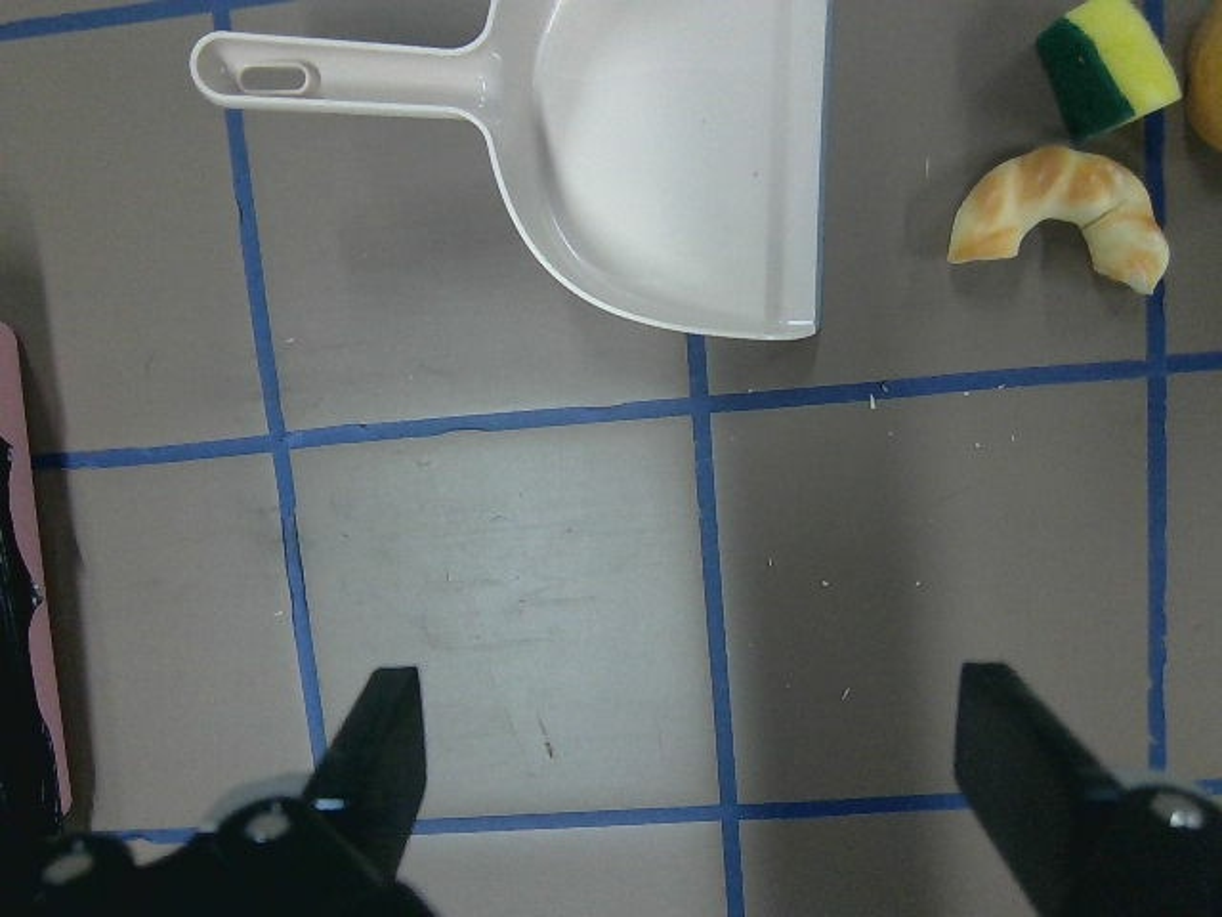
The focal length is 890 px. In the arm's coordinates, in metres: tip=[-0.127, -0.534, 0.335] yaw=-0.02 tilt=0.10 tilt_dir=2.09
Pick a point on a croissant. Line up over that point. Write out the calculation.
Croissant: at (1054, 182)
Going straight down, the gripper lands at: (693, 452)
Gap right in the image ~ 0.175 m
Gap up in the image ~ 0.134 m
Image right, in the arm's axes = (cos(yaw), sin(yaw)) = (cos(-0.02), sin(-0.02)) = (1.000, -0.020)
Image up, in the arm's axes = (-sin(yaw), cos(yaw)) = (0.020, 1.000)
Move = gap right * image right + gap up * image up = 0.175 * (1.000, -0.020) + 0.134 * (0.020, 1.000) = (0.178, 0.131) m
Target = tip + move = (-0.127, -0.534) + (0.178, 0.131) = (0.051, -0.403) m
Length of the move = sqrt(0.178**2 + 0.131**2) = 0.221 m
Already lined up (within 0.02 m)? 0.221 >= 0.02, so no
